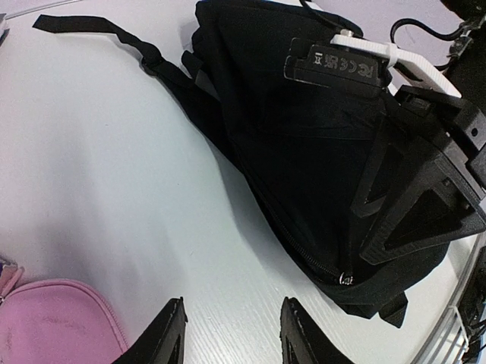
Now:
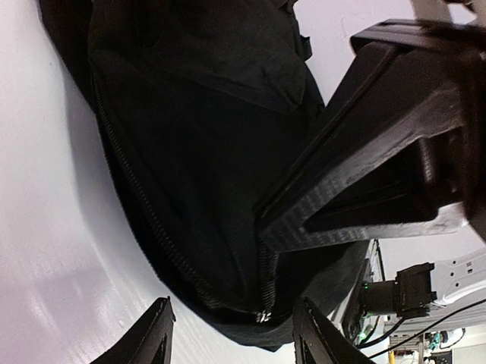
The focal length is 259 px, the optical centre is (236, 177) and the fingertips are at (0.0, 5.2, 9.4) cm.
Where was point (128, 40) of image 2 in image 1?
[250, 125]
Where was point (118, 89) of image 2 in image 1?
[254, 157]
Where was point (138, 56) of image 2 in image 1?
[257, 131]
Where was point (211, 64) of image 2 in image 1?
[305, 122]
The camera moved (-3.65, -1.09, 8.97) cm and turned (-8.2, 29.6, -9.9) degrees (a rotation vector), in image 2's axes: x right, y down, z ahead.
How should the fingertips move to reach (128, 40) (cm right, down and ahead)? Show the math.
Match in image 1: (250, 125)
Lens distortion: too large to triangulate
Depth by eye ≈ 12.9 cm
Right of the camera ≈ -6.4 cm
Down from the camera ≈ -8.1 cm
From the fingertips = (right, down, depth) - fingertips = (-6.4, -8.1, 12.9) - (0.0, 5.2, 9.4) = (-6.4, -13.3, 3.5) cm
Between the fingers? no
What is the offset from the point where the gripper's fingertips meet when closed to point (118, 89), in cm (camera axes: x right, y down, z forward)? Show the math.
Match in image 1: (254, 157)
Lens distortion: too large to triangulate
Depth by eye ≈ 12.4 cm
Right of the camera ≈ -6.3 cm
Down from the camera ≈ -4.7 cm
From the fingertips = (right, down, depth) - fingertips = (-6.3, -4.7, 12.4) - (0.0, 5.2, 9.4) = (-6.3, -9.9, 3.0) cm
Between the fingers? no
